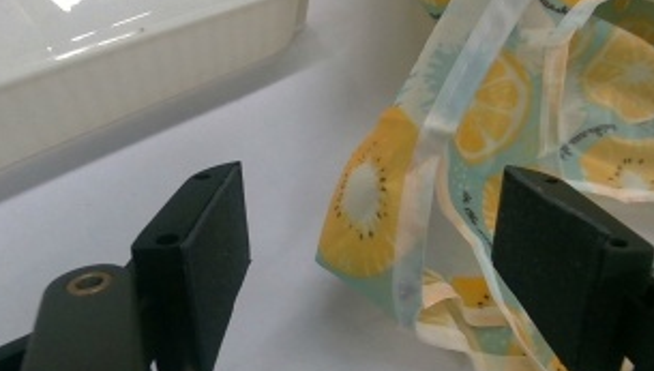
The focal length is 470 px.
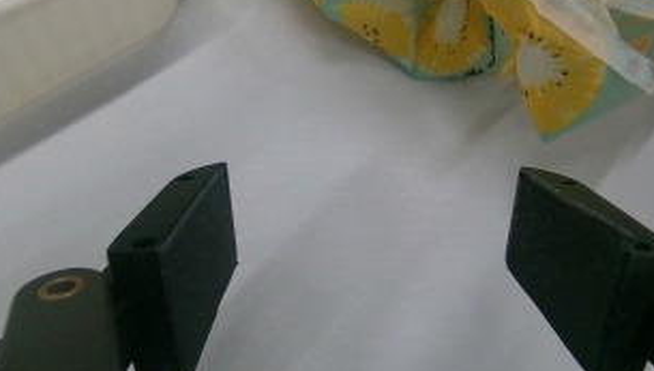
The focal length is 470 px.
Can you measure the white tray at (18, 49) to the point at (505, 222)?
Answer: around 16.2 cm
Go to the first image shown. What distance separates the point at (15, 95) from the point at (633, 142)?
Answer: around 23.8 cm
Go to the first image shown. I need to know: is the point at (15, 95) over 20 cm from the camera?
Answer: no
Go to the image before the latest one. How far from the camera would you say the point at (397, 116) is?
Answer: around 11.6 cm
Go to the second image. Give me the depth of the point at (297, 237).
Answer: around 15.0 cm
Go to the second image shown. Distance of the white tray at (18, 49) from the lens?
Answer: around 13.5 cm
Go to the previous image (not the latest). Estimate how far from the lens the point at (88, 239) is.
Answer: around 16.5 cm
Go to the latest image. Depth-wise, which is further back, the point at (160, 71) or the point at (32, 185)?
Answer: the point at (160, 71)
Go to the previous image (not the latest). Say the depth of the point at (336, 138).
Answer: around 20.6 cm
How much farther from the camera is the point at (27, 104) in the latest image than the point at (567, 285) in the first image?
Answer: 7.0 cm
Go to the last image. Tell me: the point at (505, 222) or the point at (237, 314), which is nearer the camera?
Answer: the point at (237, 314)
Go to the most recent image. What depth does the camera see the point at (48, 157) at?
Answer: around 14.9 cm
